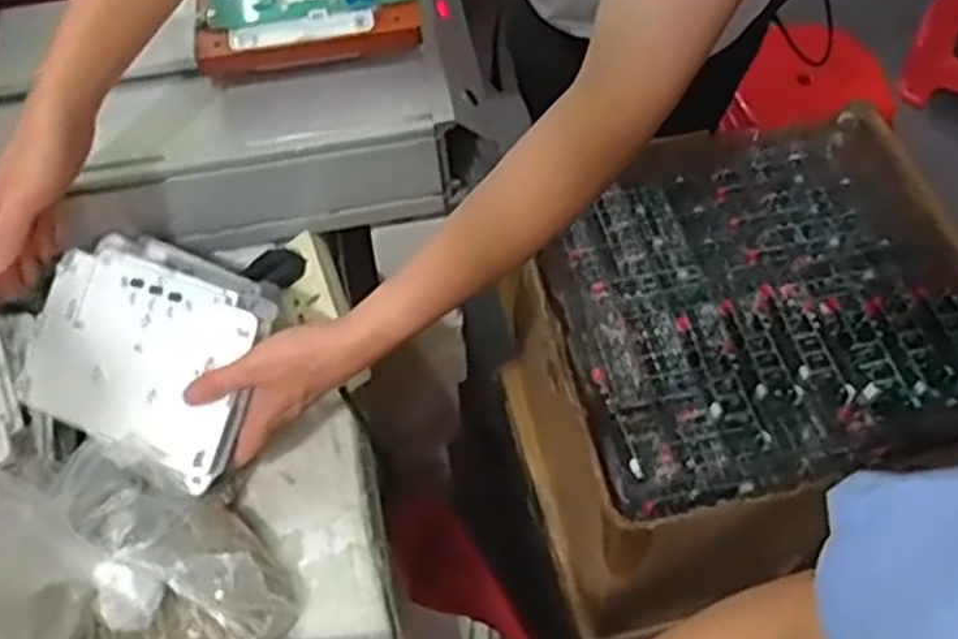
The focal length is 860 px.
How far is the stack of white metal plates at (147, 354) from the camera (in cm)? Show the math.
Opposite edges: (35, 320), (247, 398)
True span ≈ 18.1 cm
Span in pixels = √((247 − 35)² + (398 − 320)²) = 226 px
Distance from the camera = focal length × true span ÷ span in pixels = 860 × 18.1 ÷ 226 = 68.9 cm
